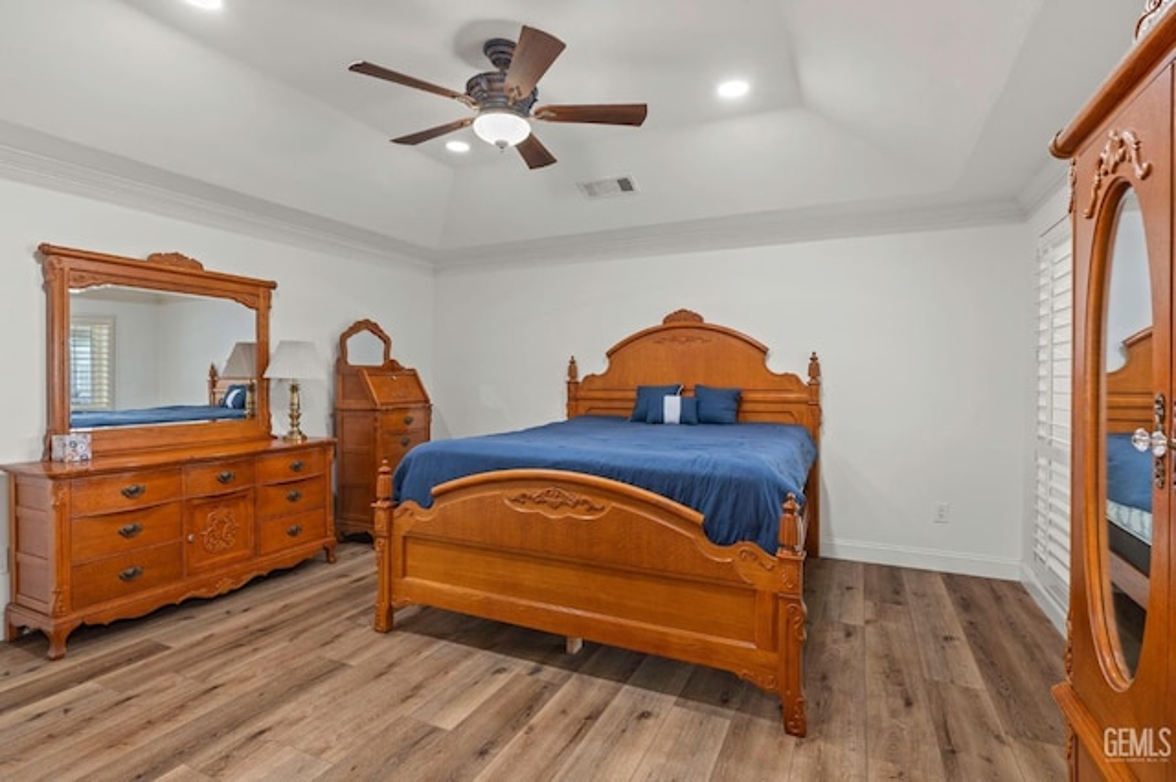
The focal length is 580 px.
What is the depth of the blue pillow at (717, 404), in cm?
429.3
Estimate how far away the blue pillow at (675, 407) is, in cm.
431.2
